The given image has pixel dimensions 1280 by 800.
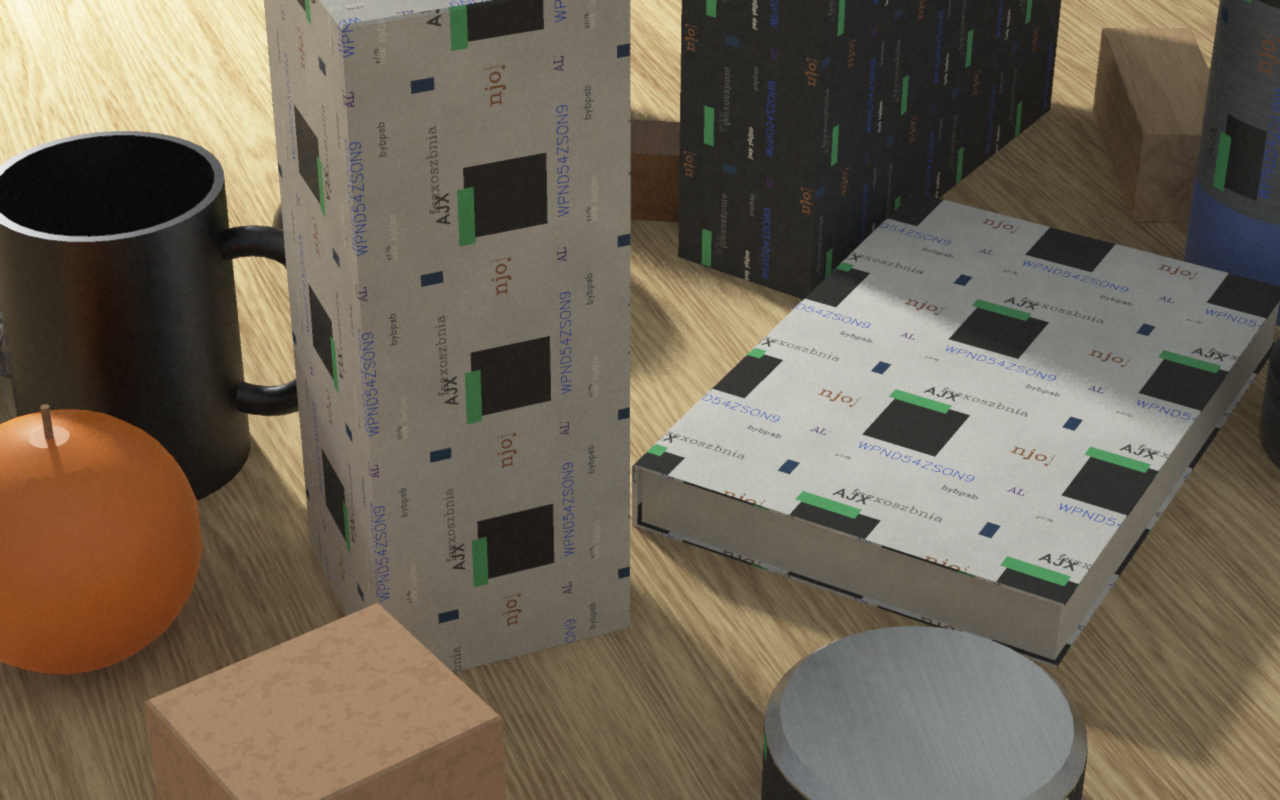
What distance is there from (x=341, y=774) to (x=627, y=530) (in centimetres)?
15.5

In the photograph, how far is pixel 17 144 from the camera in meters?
1.00

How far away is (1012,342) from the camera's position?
0.83 metres

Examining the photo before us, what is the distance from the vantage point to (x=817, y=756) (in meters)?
0.64

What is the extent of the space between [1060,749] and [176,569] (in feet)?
0.82

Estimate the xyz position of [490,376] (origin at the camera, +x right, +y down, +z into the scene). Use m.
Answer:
(-0.041, -0.006, 0.669)

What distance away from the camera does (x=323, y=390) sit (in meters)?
0.70

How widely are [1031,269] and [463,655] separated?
0.900 feet

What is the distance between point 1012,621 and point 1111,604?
0.04 m

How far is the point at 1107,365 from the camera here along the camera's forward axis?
818mm

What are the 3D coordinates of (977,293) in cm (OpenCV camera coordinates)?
(11.8, -3.7, 85.8)

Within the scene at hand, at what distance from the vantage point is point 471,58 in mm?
617

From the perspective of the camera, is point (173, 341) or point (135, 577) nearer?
point (135, 577)

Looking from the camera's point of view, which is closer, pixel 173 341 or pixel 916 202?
pixel 173 341

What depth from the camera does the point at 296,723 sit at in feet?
1.98

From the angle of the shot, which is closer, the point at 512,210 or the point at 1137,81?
the point at 512,210

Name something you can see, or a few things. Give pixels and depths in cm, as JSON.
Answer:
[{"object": "block", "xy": [1152, 116], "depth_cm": 94.3}, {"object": "mug", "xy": [133, 294], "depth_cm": 74.3}]

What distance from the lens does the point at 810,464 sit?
768 mm
